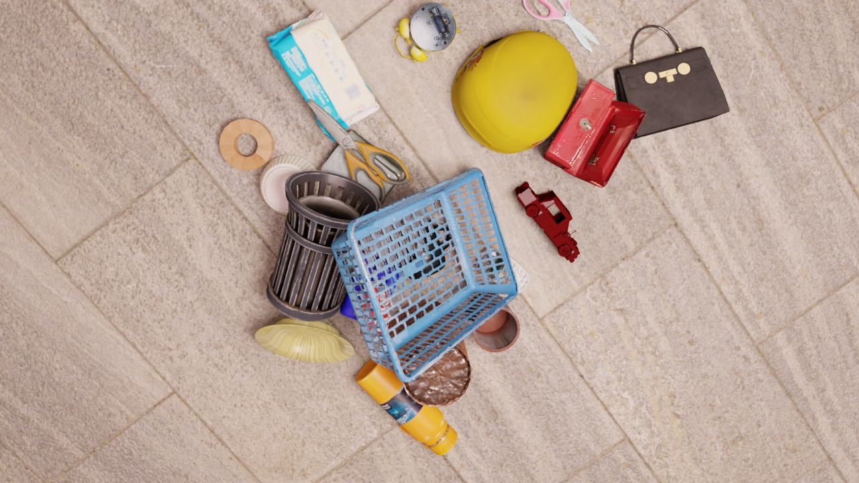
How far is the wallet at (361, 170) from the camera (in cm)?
114.4
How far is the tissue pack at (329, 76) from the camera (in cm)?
109.8
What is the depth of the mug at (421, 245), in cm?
117.0
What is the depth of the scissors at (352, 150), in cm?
109.3
